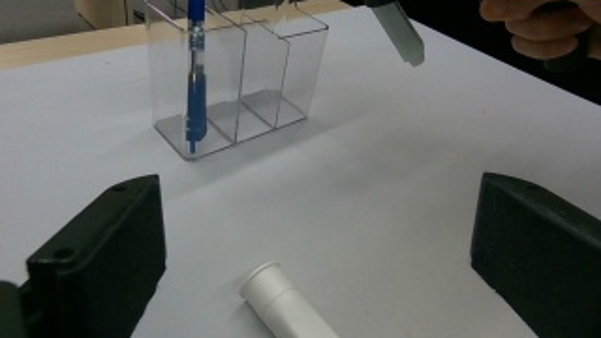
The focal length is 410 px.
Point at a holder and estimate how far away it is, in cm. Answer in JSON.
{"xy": [263, 36], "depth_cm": 27.5}
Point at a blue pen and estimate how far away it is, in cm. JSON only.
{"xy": [198, 81], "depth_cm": 26.4}
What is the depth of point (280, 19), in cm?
34.6
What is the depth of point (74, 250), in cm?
6.3
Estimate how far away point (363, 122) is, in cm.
38.1
